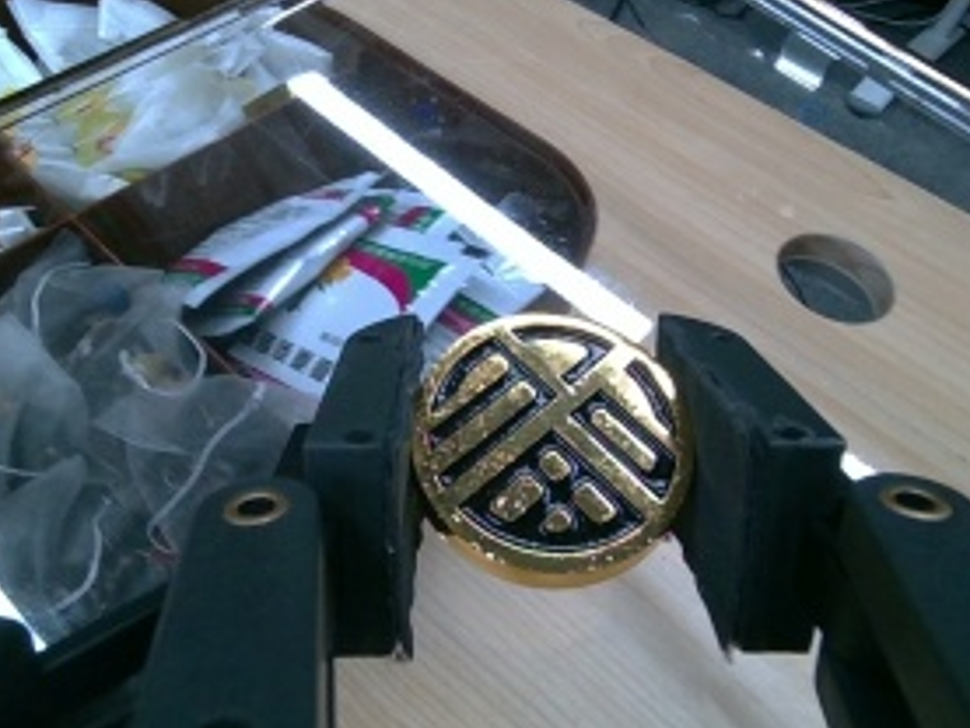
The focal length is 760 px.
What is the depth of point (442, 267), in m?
0.234
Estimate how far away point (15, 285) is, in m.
0.217
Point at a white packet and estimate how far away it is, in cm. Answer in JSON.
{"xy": [400, 274], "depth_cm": 23.6}
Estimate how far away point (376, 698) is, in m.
0.208
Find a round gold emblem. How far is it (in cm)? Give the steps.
Pixel: (551, 453)
Edges: (551, 316), (551, 586)
Size in the image = 586 - 316 = 270 px
True size ≈ 3.2 cm
Depth = focal length * true size / size in the image = 760 * 3.2 / 270 = 9.0 cm
